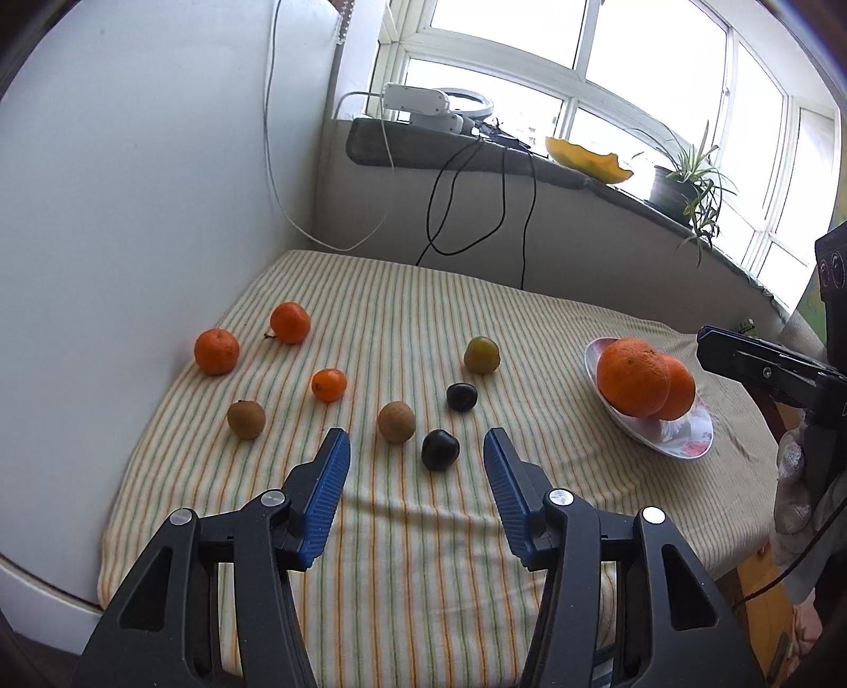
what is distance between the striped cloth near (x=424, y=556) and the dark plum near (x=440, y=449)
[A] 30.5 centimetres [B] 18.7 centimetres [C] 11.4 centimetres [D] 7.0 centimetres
[D]
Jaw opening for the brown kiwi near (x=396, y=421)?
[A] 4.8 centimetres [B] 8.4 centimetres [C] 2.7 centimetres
[C]
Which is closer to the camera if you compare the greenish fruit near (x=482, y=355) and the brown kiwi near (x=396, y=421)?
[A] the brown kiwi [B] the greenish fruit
[A]
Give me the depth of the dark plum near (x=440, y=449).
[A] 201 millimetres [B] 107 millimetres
[A]
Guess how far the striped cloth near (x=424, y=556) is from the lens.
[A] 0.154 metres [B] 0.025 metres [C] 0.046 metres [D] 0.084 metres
[A]
